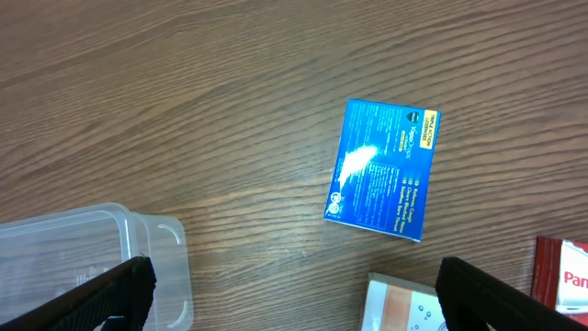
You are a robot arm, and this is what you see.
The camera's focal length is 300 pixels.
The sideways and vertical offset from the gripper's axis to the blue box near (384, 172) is 80 mm right and 43 mm down.
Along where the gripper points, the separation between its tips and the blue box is 162 mm.
